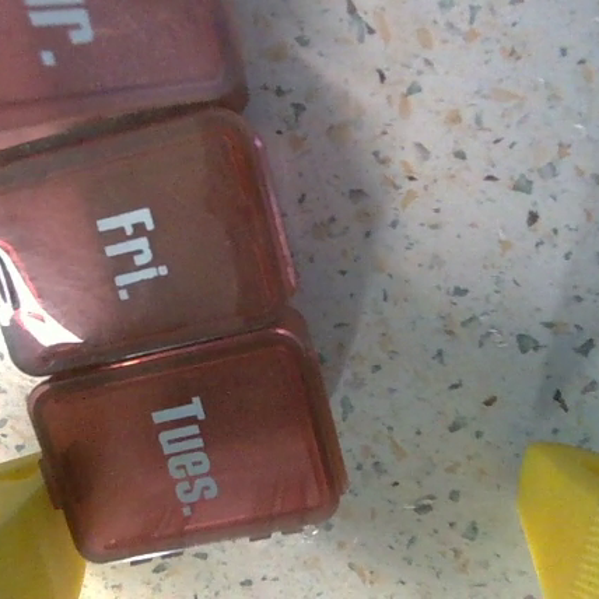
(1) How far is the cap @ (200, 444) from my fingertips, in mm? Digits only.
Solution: 26
